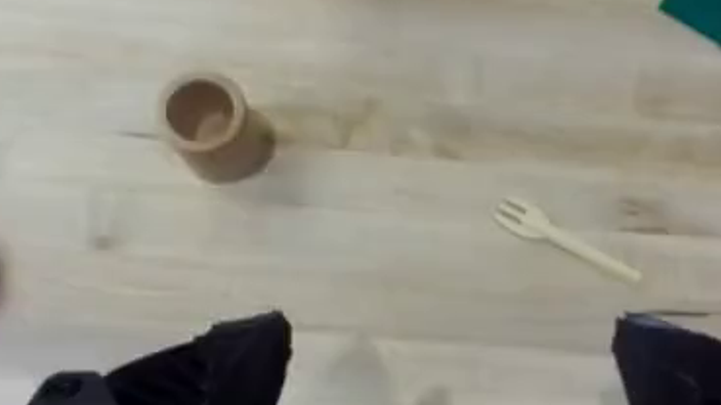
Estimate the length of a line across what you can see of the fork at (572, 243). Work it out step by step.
Physical size ≈ 11.2 cm
Opposite edges: (499, 206), (640, 277)
Size in the image = sqrt((640 - 499)^2 + (277 - 206)^2) = 158 px
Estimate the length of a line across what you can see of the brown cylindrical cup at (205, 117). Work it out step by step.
Physical size ≈ 7.6 cm
Opposite edges: (174, 81), (252, 171)
Size in the image = sqrt((252 - 174)^2 + (171 - 81)^2) = 119 px
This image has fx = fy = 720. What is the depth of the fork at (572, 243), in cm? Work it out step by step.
Depth = focal length * physical size / size in the image = 720 * 11.2 / 158 = 51.0 cm
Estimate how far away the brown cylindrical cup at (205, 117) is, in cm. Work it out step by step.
Depth = focal length * physical size / size in the image = 720 * 7.6 / 119 = 46.0 cm
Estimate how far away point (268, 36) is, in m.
0.543
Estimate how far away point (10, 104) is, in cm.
52.2
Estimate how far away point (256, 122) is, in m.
0.492
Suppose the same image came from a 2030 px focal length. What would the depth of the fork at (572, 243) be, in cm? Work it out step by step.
Depth = focal length * physical size / size in the image = 2030 * 11.2 / 158 = 143.9 cm
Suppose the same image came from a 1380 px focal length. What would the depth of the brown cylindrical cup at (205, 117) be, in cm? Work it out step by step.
Depth = focal length * physical size / size in the image = 1380 * 7.6 / 119 = 88.1 cm
